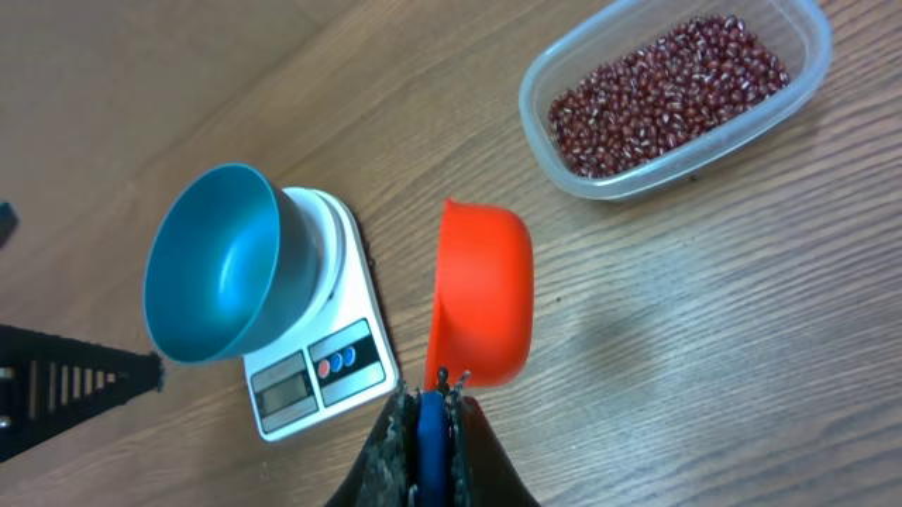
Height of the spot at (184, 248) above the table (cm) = 8.3
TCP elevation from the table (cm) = 23.9
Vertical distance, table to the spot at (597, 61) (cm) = 4.7
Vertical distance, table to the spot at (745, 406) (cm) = 0.0
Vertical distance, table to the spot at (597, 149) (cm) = 4.5
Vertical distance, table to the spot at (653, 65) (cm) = 4.1
